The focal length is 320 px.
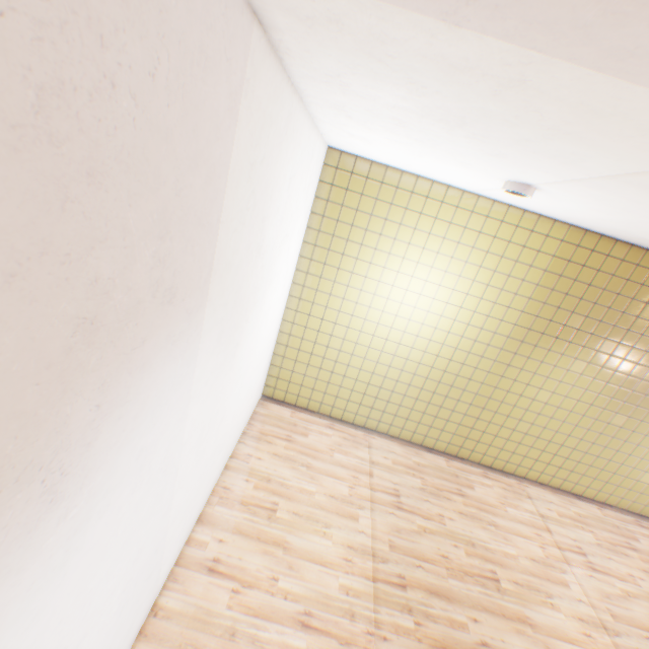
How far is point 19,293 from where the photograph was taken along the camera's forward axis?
76 centimetres

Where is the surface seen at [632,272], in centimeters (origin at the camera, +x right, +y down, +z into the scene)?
(457, -78, 482)

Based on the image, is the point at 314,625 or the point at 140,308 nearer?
the point at 140,308

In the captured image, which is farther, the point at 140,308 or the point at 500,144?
the point at 500,144

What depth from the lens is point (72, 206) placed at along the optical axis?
826mm

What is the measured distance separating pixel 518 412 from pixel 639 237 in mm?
3232

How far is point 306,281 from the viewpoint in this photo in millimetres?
5383

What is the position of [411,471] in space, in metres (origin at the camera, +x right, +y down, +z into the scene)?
(1.48, 2.50, 5.54)

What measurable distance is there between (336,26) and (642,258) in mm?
5740

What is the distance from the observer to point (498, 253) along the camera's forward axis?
4922mm

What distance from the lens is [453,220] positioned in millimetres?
4828

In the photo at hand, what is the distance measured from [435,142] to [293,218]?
176 centimetres

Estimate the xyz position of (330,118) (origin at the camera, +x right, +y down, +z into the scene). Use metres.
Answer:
(0.05, -1.85, 2.91)

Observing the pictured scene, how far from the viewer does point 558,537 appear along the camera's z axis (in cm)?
514

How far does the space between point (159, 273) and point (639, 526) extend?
29.0ft

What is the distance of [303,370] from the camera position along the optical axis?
5.97 metres

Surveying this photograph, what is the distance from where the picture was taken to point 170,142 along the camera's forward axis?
1.13m

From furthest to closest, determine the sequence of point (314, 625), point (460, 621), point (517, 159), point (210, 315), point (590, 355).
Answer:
point (590, 355)
point (460, 621)
point (314, 625)
point (517, 159)
point (210, 315)

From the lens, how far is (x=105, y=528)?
1568mm

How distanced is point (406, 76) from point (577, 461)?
726cm

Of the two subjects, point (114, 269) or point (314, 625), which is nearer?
point (114, 269)

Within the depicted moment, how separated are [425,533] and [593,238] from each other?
4.86m

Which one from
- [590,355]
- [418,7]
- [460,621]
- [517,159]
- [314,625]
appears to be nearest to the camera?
[418,7]
